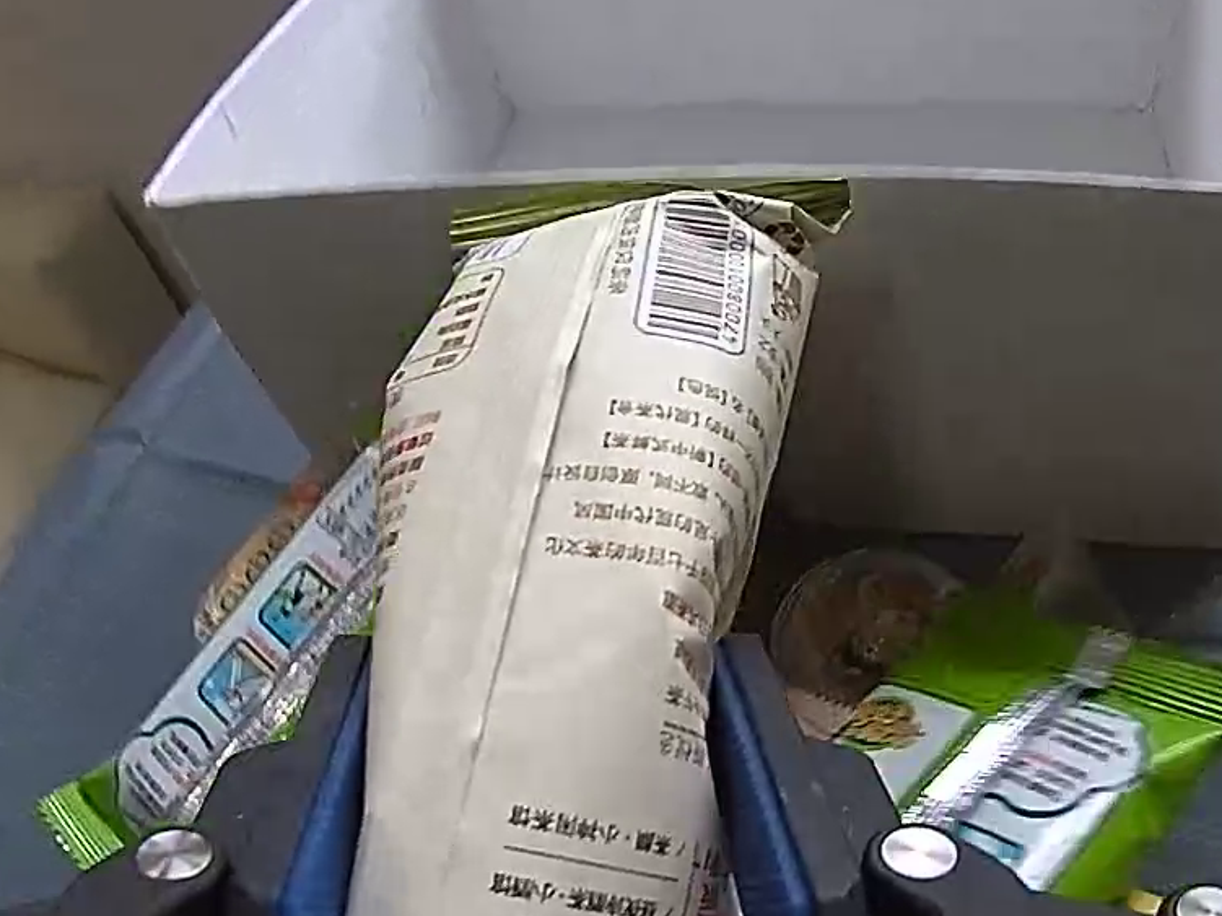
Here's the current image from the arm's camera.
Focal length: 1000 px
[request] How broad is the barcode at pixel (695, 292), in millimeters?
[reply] 15 mm
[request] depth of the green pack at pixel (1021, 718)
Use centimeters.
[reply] 15.1 cm
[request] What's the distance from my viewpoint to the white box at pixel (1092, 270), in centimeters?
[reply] 17.0 cm
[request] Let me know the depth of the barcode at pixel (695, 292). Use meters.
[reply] 0.129 m
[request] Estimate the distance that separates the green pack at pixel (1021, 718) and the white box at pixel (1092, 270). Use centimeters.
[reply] 8.5 cm
